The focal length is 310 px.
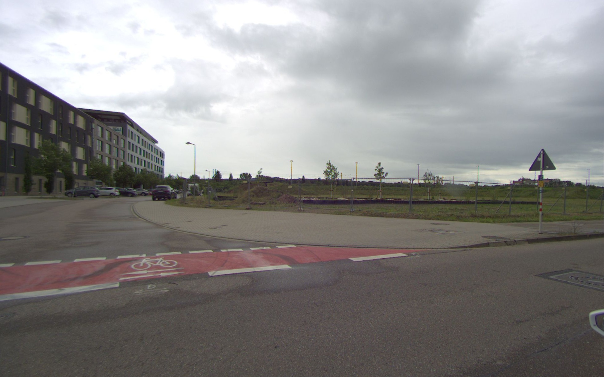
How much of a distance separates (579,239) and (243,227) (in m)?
10.6

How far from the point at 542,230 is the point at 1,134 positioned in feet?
183

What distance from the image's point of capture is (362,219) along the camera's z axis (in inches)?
528

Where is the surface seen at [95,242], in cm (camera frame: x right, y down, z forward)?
(-504, 119, 748)

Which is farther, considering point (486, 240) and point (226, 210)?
point (226, 210)

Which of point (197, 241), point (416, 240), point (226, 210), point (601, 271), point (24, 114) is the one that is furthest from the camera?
point (24, 114)

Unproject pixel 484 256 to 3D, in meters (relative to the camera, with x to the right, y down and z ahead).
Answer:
(3.99, 1.40, 6.85)

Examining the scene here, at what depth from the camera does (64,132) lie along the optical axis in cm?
5580

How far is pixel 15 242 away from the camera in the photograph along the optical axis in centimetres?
728

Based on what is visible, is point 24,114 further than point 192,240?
Yes

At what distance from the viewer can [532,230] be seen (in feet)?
34.1

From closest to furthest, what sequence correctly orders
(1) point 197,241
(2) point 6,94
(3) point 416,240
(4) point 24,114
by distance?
(1) point 197,241, (3) point 416,240, (2) point 6,94, (4) point 24,114

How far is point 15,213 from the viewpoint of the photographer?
14.9 m

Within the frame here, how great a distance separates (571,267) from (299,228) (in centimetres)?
692

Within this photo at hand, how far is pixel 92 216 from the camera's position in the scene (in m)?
14.7

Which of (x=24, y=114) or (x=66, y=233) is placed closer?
(x=66, y=233)

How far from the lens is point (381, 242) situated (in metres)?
8.09

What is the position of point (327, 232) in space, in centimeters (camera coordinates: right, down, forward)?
(72, 126, 980)

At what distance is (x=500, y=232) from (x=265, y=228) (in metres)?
7.61

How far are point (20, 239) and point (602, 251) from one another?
46.9 feet

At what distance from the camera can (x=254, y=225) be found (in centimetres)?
1128

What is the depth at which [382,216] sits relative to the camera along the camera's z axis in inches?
582

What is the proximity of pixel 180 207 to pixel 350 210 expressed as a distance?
1101cm
